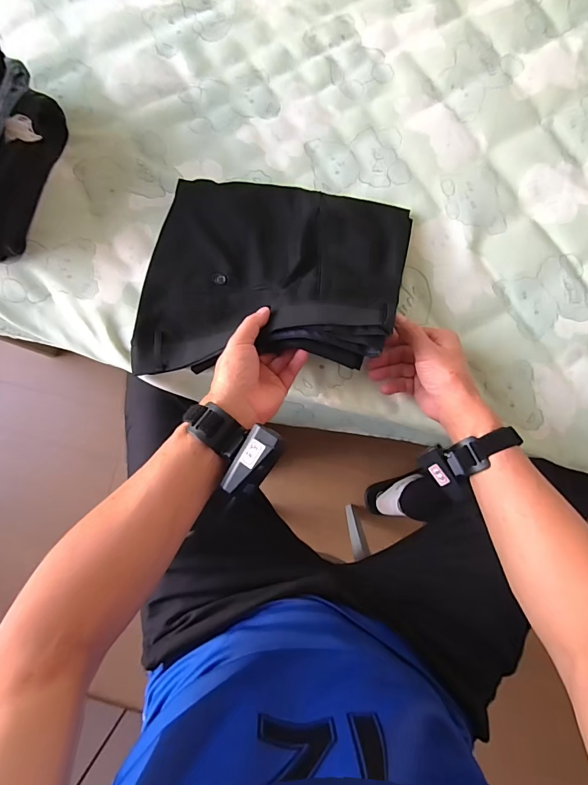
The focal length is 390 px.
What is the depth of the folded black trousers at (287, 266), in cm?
47.4
